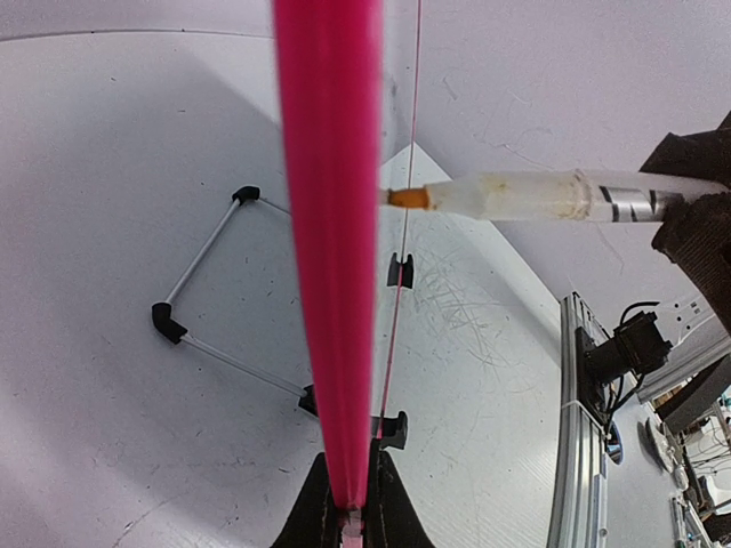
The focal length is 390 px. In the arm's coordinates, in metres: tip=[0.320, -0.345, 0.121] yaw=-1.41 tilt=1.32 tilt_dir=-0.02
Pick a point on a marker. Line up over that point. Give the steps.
Marker: at (595, 196)
Going straight down, the gripper lands at: (218, 512)
Offset right in the image ≈ -0.005 m (measured in the arm's xy plane; from this camera angle, the point appears right of the landing spot)
Offset up in the image ≈ 0.020 m
Image right, in the arm's axes = (cos(yaw), sin(yaw)) = (cos(-1.41), sin(-1.41)) = (0.160, -0.987)
Image up, in the arm's axes = (-sin(yaw), cos(yaw)) = (0.987, 0.160)
Move = offset right × image right + offset up × image up = -0.005 × (0.160, -0.987) + 0.020 × (0.987, 0.160) = (0.019, 0.008) m
New position = tip + move = (0.320, -0.345) + (0.019, 0.008) = (0.339, -0.337) m
Distance to move = √(0.019² + 0.008²) = 0.021 m
Lined up already (within 0.02 m)? 0.021 ≥ 0.02, so no
